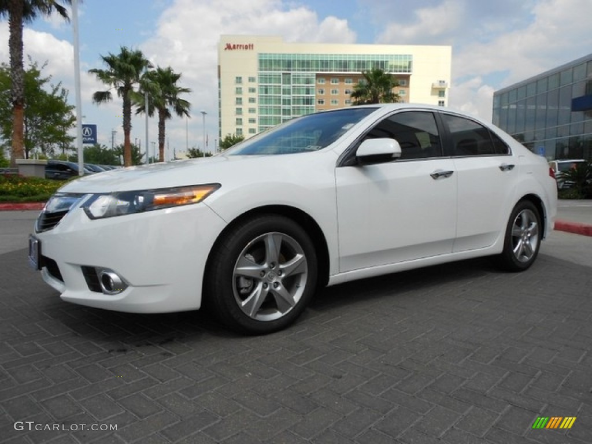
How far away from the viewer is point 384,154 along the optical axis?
325 cm

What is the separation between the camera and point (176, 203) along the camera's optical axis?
269cm

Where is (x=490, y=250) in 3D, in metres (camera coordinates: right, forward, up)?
(1.79, 4.32, -0.26)

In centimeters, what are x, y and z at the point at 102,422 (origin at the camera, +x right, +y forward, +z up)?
(-83, 203, -86)

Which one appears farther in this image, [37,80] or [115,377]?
[37,80]

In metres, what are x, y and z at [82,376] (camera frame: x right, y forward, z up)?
(-1.11, 2.46, -0.81)

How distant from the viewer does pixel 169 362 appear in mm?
2641

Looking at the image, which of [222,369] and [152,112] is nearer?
[222,369]

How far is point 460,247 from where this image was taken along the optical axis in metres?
4.08

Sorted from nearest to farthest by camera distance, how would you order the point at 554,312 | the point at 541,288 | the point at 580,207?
the point at 554,312
the point at 541,288
the point at 580,207

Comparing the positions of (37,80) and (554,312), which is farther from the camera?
(37,80)

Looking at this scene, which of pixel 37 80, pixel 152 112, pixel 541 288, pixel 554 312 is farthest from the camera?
pixel 152 112

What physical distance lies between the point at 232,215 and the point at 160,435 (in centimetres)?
127

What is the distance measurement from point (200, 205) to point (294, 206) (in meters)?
0.63

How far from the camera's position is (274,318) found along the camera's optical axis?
3.04m

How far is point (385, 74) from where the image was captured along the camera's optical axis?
41031mm

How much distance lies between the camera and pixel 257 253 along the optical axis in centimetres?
300

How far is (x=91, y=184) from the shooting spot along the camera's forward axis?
297 cm

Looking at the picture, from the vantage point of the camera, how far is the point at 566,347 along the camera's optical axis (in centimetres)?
284

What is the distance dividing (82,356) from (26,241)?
519 cm

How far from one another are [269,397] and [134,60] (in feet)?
112

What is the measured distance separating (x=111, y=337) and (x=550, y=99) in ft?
113

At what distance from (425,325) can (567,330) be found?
927mm
